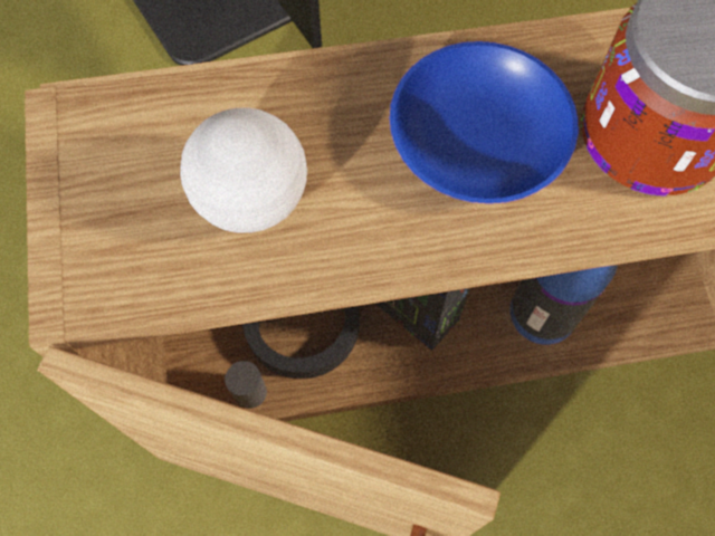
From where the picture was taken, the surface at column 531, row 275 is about 48 cm away.
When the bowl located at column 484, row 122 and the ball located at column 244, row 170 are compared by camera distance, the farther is the bowl.
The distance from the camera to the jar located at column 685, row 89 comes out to 39 cm.
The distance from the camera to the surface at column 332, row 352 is 70 cm.
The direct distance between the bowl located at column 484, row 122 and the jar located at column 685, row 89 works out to 13 cm.
